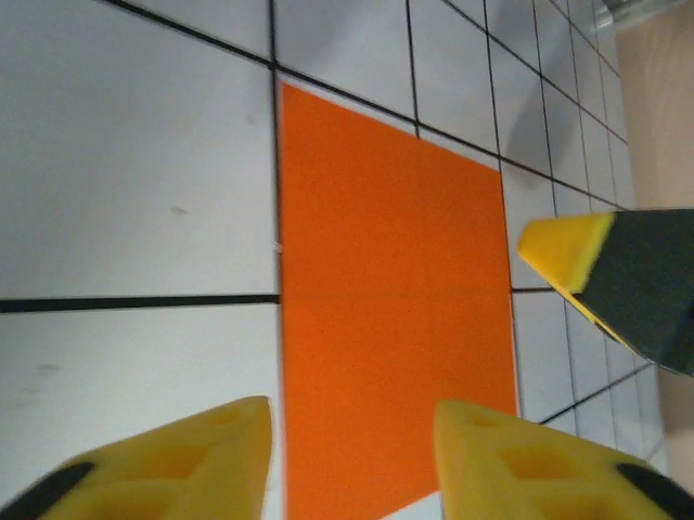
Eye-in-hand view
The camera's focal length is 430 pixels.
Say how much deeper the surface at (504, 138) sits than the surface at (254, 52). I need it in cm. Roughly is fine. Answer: Looks like 15 cm.
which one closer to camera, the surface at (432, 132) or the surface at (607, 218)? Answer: The surface at (607, 218), it seems.
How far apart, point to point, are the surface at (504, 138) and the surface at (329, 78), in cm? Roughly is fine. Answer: Looks like 18 cm.
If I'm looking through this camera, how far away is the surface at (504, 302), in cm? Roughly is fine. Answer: Roughly 30 cm from the viewpoint.
